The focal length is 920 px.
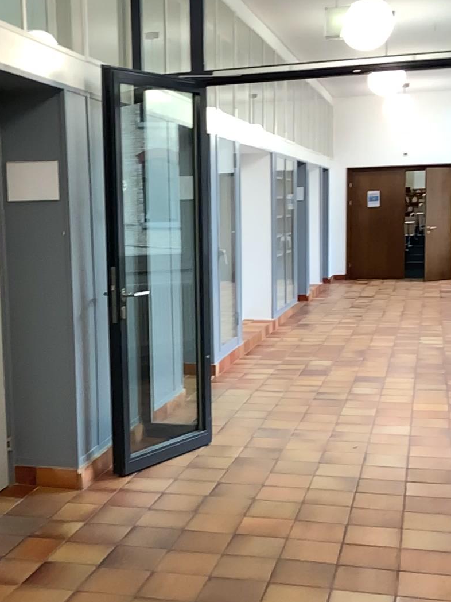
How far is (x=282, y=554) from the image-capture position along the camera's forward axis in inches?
157

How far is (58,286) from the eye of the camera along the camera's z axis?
4.91 meters

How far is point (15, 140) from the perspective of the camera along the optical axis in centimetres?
473

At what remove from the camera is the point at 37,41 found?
4.34 m

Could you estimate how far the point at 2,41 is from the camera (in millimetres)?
3934

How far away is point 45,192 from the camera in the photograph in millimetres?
4872

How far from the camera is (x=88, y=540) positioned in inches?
163

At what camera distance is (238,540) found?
4.15m

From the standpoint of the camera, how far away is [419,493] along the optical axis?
4.81 metres

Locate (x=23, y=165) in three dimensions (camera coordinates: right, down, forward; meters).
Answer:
(-1.07, -0.72, 4.79)
